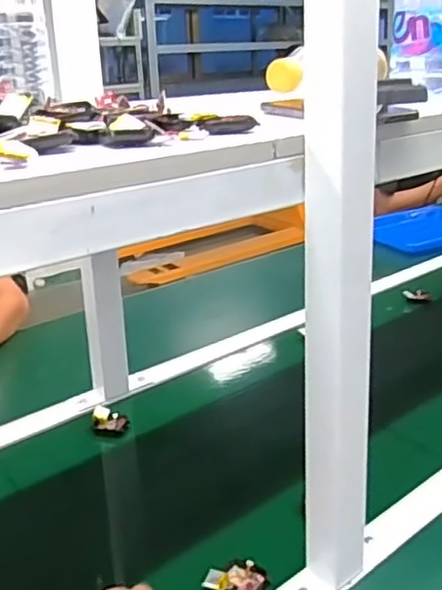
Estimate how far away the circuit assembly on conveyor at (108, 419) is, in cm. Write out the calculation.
Endpoints: (92, 421), (129, 421)
True span: about 5.0 cm
Span in the image = 129 - 92 = 37 px
Focal length: about 630 px
Depth = focal length * true span / span in the image = 630 * 5.0 / 37 = 85.1 cm
